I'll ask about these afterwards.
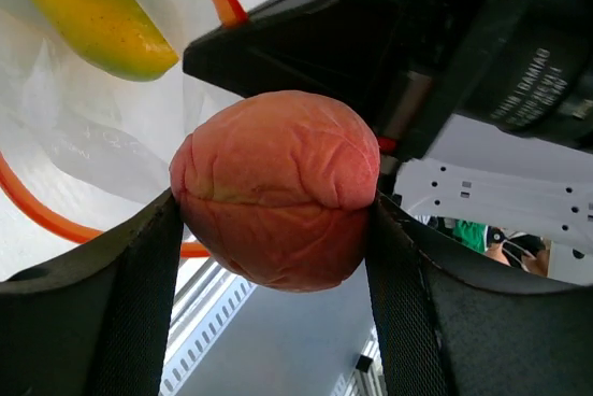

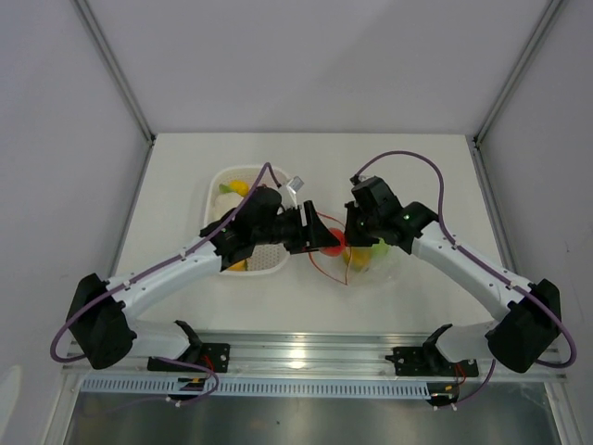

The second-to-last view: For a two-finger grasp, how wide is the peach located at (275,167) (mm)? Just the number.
61
